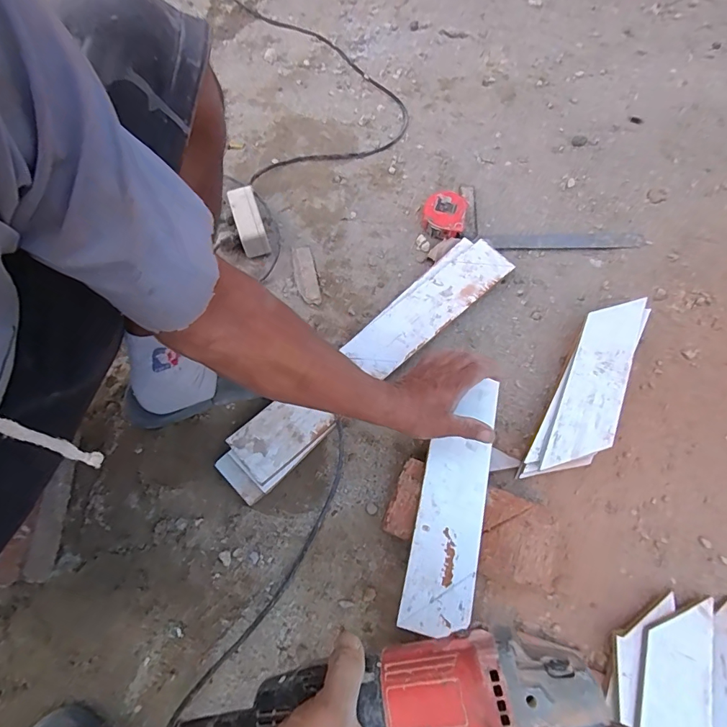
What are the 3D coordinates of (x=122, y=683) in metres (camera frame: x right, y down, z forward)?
(-0.267, 0.354, 0.463)

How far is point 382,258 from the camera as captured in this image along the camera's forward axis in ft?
2.312

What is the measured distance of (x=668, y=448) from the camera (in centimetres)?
57.4

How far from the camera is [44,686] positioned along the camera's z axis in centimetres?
46.0

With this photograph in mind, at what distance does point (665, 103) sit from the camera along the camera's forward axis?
827 millimetres

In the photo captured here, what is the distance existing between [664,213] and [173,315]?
0.818 metres

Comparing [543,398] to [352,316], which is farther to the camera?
[352,316]

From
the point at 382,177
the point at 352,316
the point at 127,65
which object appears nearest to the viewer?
the point at 127,65

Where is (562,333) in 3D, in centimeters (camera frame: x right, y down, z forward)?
(30.3, -4.5, 63.7)

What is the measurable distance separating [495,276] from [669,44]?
2.568 ft

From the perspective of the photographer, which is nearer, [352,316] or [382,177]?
[352,316]

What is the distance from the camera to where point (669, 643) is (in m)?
0.443

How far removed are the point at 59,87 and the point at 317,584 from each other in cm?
50.7

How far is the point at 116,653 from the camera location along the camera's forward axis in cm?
47.6

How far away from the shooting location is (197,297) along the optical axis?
298 millimetres

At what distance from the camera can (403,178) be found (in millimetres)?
779

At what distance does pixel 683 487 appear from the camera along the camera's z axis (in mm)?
547

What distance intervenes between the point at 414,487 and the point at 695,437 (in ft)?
1.349

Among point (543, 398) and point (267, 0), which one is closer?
point (543, 398)

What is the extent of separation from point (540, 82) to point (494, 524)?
93.2cm

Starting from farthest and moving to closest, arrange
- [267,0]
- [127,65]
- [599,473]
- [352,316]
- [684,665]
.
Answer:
1. [267,0]
2. [352,316]
3. [599,473]
4. [684,665]
5. [127,65]

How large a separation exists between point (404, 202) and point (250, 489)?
1.808 ft

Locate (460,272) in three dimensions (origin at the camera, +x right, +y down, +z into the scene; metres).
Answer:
(0.152, -0.143, 0.655)
